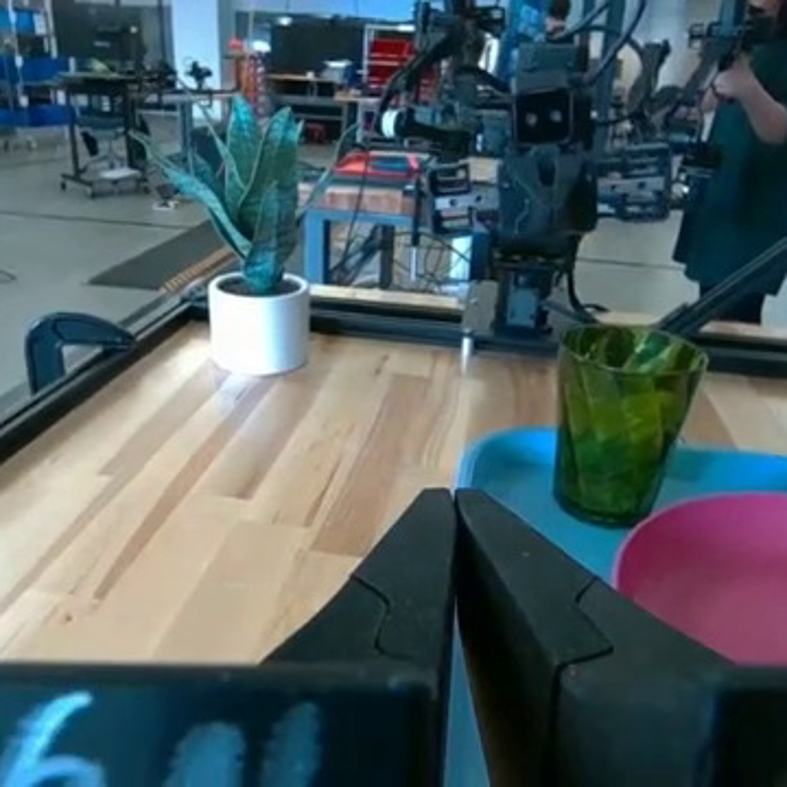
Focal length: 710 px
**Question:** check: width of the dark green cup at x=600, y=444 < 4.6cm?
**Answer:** nope

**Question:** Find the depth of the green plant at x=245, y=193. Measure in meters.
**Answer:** 0.609m, roughly.

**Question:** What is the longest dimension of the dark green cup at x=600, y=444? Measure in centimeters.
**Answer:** Around 13.4cm, longest side.

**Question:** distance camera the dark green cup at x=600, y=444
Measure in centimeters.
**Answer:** Its depth is about 44.4cm.

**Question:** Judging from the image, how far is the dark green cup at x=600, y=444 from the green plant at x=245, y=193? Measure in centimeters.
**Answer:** It's about 36.8cm.

